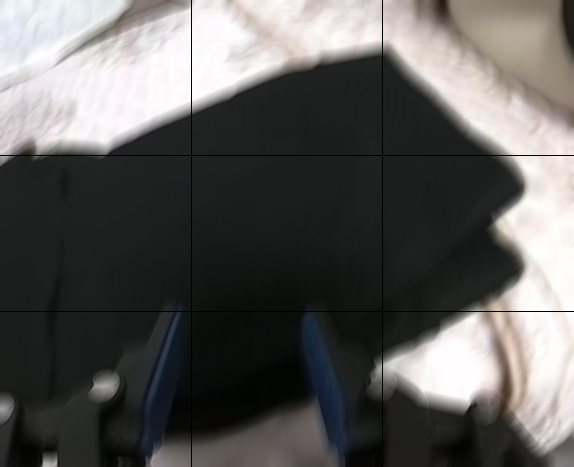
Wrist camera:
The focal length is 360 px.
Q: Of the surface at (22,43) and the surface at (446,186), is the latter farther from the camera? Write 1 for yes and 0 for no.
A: 0
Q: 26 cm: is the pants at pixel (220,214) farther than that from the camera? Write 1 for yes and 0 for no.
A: 0
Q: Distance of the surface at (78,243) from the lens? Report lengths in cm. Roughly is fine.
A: 18 cm
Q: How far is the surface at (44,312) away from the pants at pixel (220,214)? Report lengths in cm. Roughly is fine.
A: 11 cm
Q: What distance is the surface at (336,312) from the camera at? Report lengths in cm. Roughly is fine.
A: 15 cm
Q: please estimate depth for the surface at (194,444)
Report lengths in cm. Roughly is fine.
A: 14 cm
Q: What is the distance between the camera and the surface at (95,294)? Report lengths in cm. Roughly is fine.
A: 16 cm
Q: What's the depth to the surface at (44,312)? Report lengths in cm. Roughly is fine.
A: 16 cm
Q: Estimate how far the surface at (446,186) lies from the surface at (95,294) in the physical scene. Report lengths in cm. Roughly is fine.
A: 18 cm
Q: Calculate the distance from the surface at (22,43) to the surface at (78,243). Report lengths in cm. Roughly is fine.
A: 49 cm
